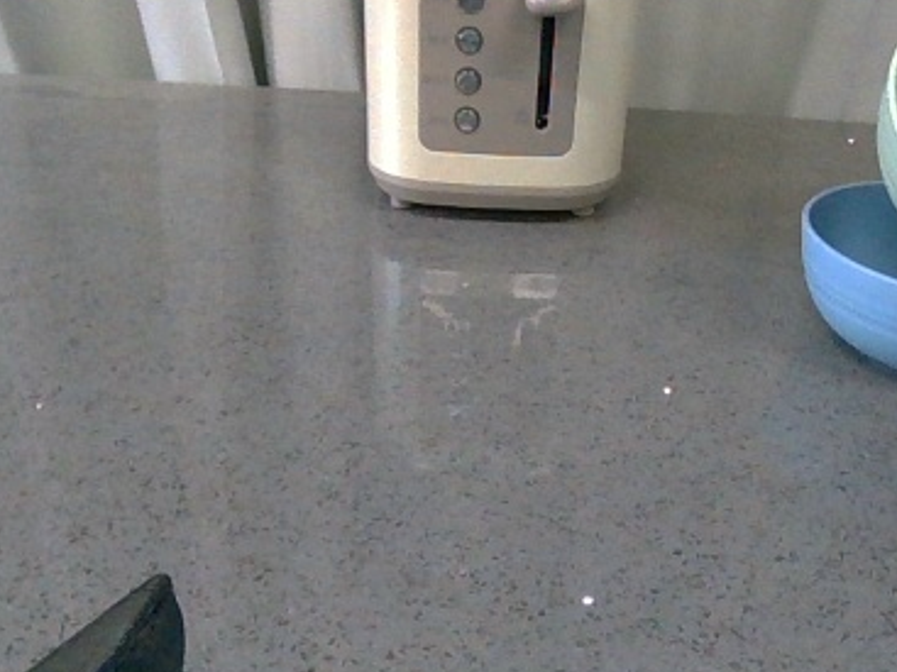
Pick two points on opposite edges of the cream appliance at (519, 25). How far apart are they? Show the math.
Physical size ~ 14.4 cm
Endpoints: (364, 19), (635, 31)
Apparent size = sqrt((635 - 364)**2 + (31 - 19)**2) = 271 px
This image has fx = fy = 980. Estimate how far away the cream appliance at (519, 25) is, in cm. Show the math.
Distance from the camera = focal length * physical size / apparent size = 980 * 14.4 / 271 = 52.1 cm
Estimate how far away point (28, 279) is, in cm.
49.0
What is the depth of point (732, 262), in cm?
53.6
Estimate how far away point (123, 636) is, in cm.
8.7
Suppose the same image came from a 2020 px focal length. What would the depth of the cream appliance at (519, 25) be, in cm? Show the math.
Distance from the camera = focal length * physical size / apparent size = 2020 * 14.4 / 271 = 107.3 cm
